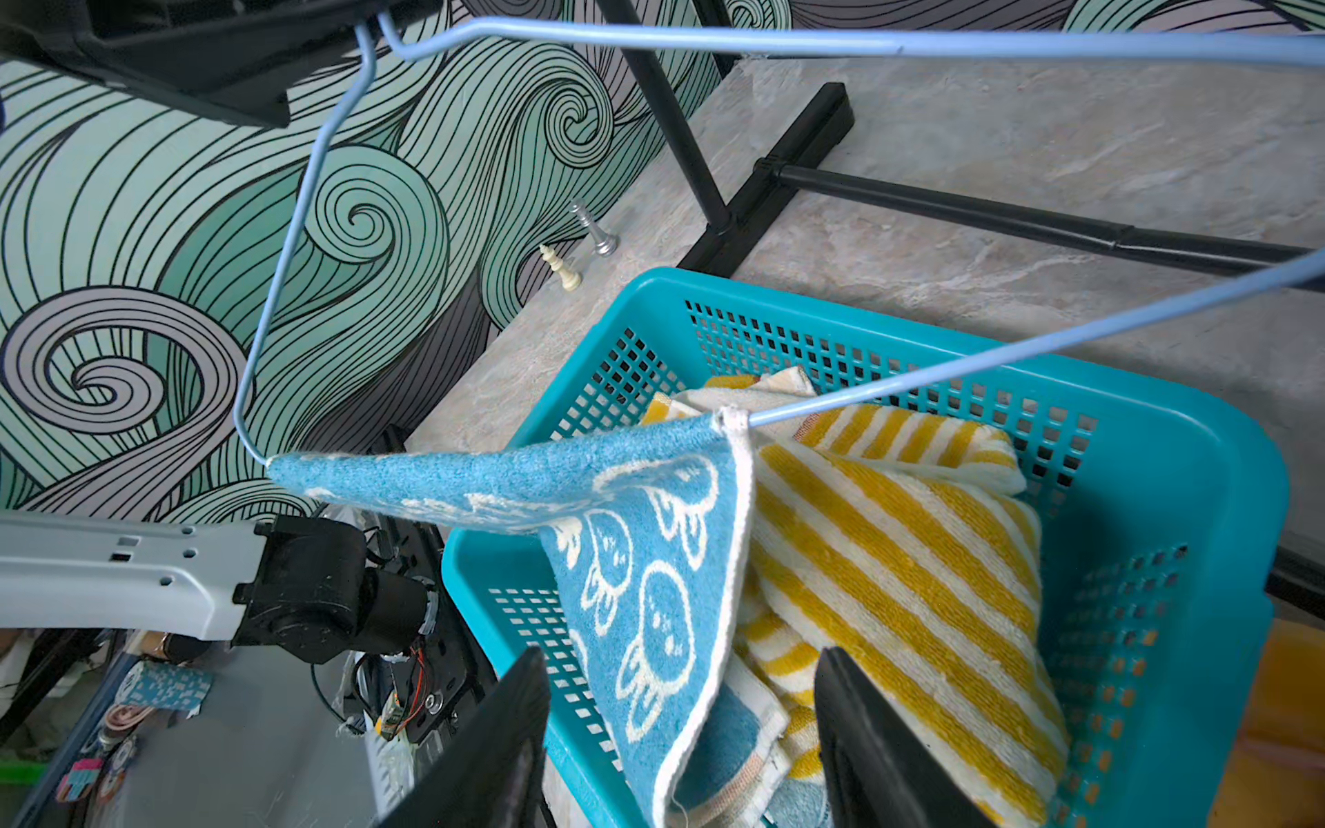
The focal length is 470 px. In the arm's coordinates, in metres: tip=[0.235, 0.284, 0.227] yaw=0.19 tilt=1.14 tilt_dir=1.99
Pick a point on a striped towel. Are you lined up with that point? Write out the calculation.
Striped towel: pixel (894, 536)
Spot straight below the gripper: (806, 718)
Offset right in the picture ≈ 0.046 m
Offset up in the picture ≈ 0.053 m
Picture right, in the arm's axes = (cos(yaw), sin(yaw)) = (cos(0.19), sin(0.19)) = (0.982, 0.189)
Picture up, in the arm's axes = (-sin(yaw), cos(yaw)) = (-0.189, 0.982)
Move = offset right × picture right + offset up × picture up = 0.046 × (0.982, 0.189) + 0.053 × (-0.189, 0.982) = (0.035, 0.061) m
Goal = tip + move = (0.235, 0.284) + (0.035, 0.061) = (0.270, 0.345) m
Length of the move = √(0.035² + 0.061²) = 0.070 m
Lined up (within 0.02 m)? 0.070 ≥ 0.02, so no
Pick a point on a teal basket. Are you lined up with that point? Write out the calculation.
Teal basket: pixel (1152, 470)
Spot straight below the gripper: (806, 718)
Offset right in the picture ≈ 0.145 m
Offset up in the picture ≈ 0.078 m
Picture right, in the arm's axes = (cos(yaw), sin(yaw)) = (cos(0.19), sin(0.19)) = (0.982, 0.189)
Picture up, in the arm's axes = (-sin(yaw), cos(yaw)) = (-0.189, 0.982)
Move = offset right × picture right + offset up × picture up = 0.145 × (0.982, 0.189) + 0.078 × (-0.189, 0.982) = (0.128, 0.104) m
Goal = tip + move = (0.235, 0.284) + (0.128, 0.104) = (0.363, 0.388) m
Length of the move = √(0.128² + 0.104²) = 0.165 m
Lined up (within 0.02 m)? 0.165 ≥ 0.02, so no
